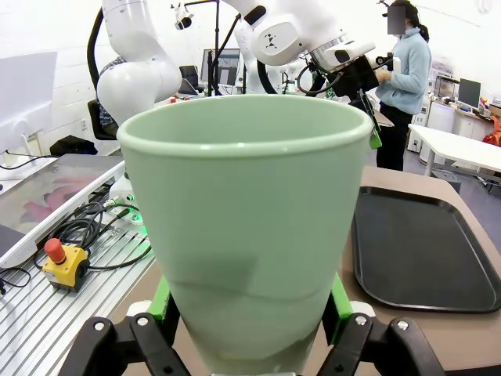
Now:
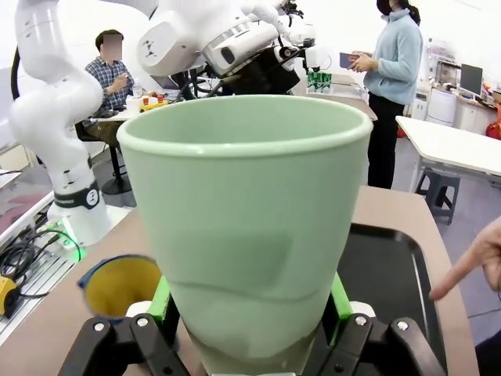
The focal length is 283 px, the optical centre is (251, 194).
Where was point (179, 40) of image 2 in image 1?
[299, 38]
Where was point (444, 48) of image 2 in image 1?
[443, 64]
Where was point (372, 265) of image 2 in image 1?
[429, 220]
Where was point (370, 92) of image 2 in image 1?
[382, 103]
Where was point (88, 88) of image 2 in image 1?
[174, 71]
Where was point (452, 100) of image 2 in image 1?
[451, 113]
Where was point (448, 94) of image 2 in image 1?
[447, 107]
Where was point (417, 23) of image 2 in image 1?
[426, 41]
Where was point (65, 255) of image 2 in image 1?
[134, 230]
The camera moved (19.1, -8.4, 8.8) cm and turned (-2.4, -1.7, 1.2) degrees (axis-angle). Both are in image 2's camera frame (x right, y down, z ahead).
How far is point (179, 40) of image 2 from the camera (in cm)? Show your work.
Same point in image 1: (299, 38)
Lens distortion: too large to triangulate
Depth ≈ 34.1 cm
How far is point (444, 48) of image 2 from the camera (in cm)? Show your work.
Same point in image 1: (443, 64)
Lens distortion: too large to triangulate
Depth ≈ 320.7 cm
